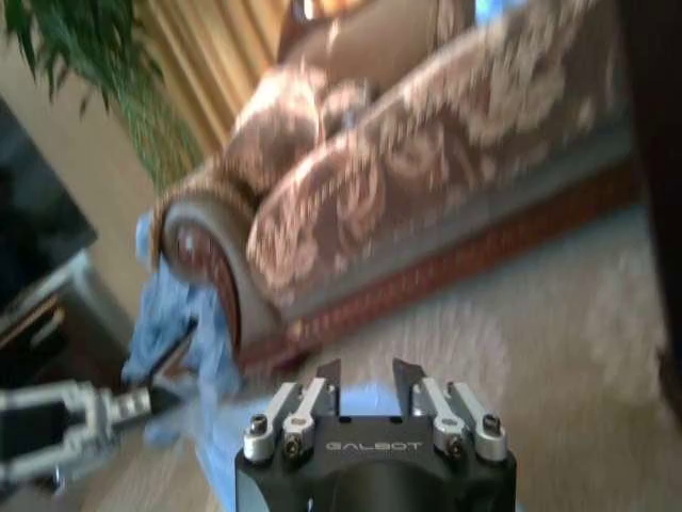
> What's the distance to point (368, 288) from the camera position? Say it as you would aloud.
One hundred two centimetres
> Check whether point (441, 194) lies at a greater depth than point (179, 21).
No
> I'm wondering how far point (556, 21) is from point (228, 62). Say it as you would aloud.
Two hundred twenty-nine centimetres
> Tell me the distance between the camera and point (228, 62). Say it as you would aloud.
Two hundred forty-four centimetres
> Point (556, 21) is less than 27 centimetres from camera, true?
No
> Please tell me the depth of point (474, 131) as seen from the camera. Say it as you would aloud.
Seventy-two centimetres
